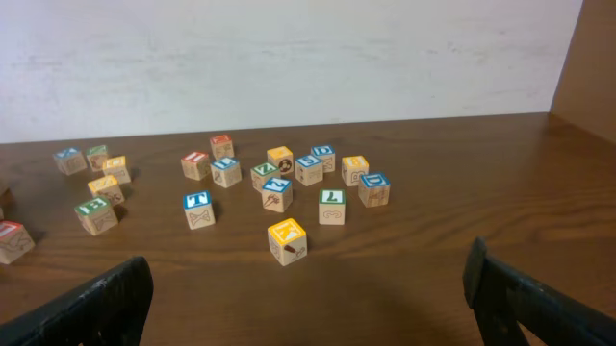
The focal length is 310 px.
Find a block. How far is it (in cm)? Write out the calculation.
Location: (285, 234)
Edges: (278, 222), (297, 259)
Apparent size = sqrt((297 - 278)^2 + (259 - 222)^2) = 42 px
Real size ≈ 4.2 cm
Depth = focal length * real size / apparent size = 310 * 4.2 / 42 = 31.0 cm
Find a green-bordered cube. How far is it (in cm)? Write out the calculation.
Location: (332, 197)
Edges: (332, 189), (332, 224)
Apparent size = 224 - 189 = 35 px
Real size ≈ 4.0 cm
Depth = focal length * real size / apparent size = 310 * 4.0 / 35 = 35.4 cm
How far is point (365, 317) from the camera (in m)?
0.263
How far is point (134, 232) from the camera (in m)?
0.366
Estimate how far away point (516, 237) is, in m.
0.338
